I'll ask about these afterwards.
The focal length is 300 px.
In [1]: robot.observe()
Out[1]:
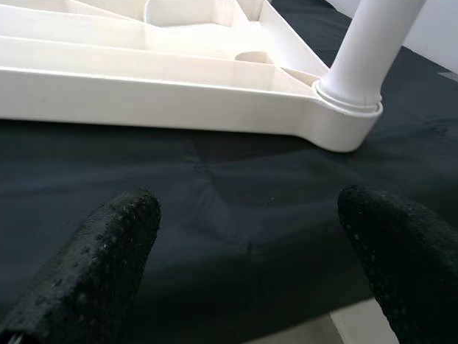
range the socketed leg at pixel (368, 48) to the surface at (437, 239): 18.9 cm.
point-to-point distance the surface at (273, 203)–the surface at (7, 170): 16.8 cm.
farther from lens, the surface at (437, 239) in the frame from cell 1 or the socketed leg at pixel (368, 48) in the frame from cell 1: The socketed leg at pixel (368, 48) in the frame from cell 1.
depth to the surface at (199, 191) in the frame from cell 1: 19.9 cm.
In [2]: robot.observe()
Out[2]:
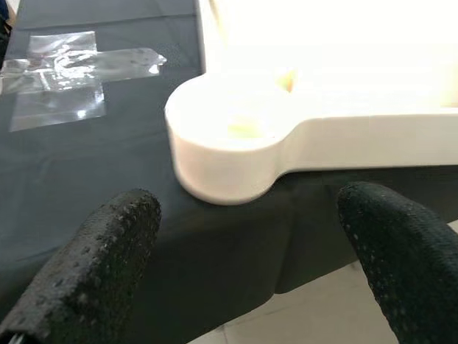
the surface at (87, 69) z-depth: 24.4 cm.
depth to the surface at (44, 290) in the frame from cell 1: 5.4 cm.
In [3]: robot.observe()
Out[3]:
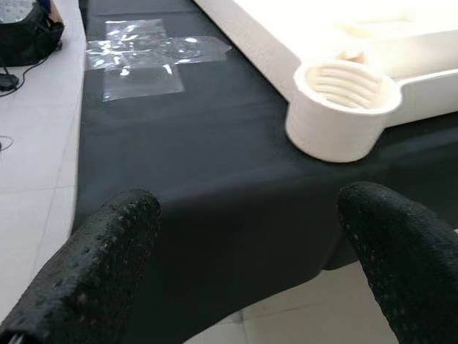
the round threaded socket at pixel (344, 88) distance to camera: 20.7 cm.
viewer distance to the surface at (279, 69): 24.0 cm.
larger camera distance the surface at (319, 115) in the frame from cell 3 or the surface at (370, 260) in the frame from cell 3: The surface at (319, 115) in the frame from cell 3.
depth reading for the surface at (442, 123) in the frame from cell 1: 31.2 cm.
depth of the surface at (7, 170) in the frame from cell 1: 18.6 cm.
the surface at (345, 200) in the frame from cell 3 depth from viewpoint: 9.7 cm.
